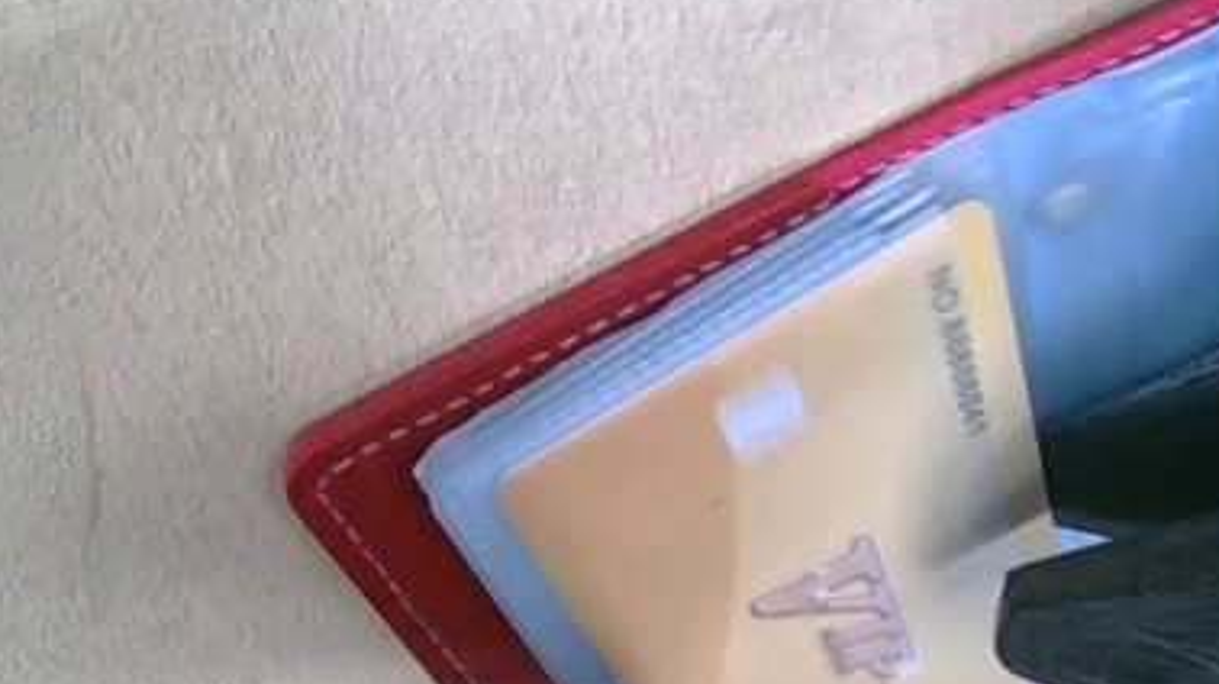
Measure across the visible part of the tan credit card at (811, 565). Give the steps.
Actual size ≈ 5.4 cm
Opposite edges: (624, 679), (1032, 432)
Size in pixels = sqrt((1032 - 624)^2 + (679 - 432)^2) = 477 px
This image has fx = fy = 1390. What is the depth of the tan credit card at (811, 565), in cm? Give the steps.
Depth = focal length * actual size / size in pixels = 1390 * 5.4 / 477 = 15.7 cm
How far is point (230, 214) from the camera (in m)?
0.112
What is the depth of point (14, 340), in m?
0.113
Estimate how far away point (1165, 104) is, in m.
0.132
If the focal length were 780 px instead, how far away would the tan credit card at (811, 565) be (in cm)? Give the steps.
Depth = focal length * actual size / size in pixels = 780 * 5.4 / 477 = 8.8 cm
